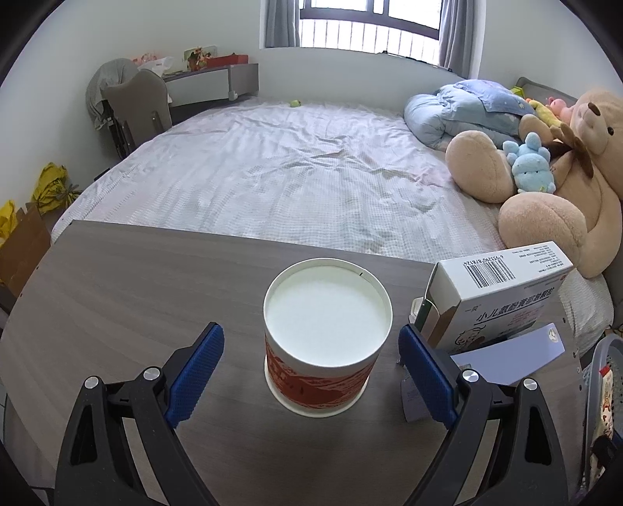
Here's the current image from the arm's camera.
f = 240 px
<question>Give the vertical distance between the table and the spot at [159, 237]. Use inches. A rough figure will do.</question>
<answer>0</answer>
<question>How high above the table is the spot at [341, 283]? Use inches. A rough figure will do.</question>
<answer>3</answer>
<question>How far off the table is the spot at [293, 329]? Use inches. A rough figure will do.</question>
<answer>3</answer>
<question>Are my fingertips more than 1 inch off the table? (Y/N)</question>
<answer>Y.</answer>
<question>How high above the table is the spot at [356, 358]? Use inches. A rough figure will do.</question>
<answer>3</answer>
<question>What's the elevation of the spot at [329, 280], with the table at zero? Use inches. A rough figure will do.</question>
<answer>3</answer>
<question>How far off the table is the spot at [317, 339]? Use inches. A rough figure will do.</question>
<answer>3</answer>
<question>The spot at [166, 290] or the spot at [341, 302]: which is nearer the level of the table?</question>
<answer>spot at [166, 290]</answer>
